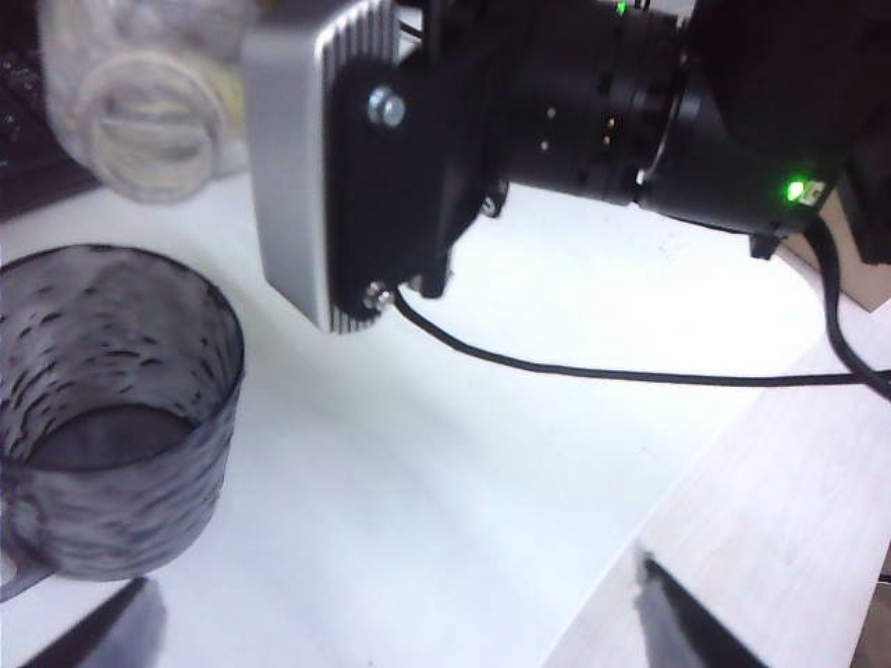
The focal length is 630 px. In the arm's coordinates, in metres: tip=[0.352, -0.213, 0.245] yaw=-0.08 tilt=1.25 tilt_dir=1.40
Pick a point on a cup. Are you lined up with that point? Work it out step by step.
Cup: at (112, 418)
Where the gripper would land, going straight down: below the picture
Offset right in the picture ≈ -0.095 m
Offset up in the picture ≈ 0.113 m
Picture right, in the arm's axes = (cos(yaw), sin(yaw)) = (cos(-0.08), sin(-0.08)) = (0.997, -0.080)
Picture up, in the arm's axes = (-sin(yaw), cos(yaw)) = (0.080, 0.997)
Move = offset right × picture right + offset up × picture up = -0.095 × (0.997, -0.080) + 0.113 × (0.080, 0.997) = (-0.086, 0.120) m
Target = tip + move = (0.352, -0.213) + (-0.086, 0.120) = (0.266, -0.093) m
Length of the move = √((-0.086)² + 0.120²) = 0.148 m
Lined up (within 0.02 m)? 0.148 ≥ 0.02, so no
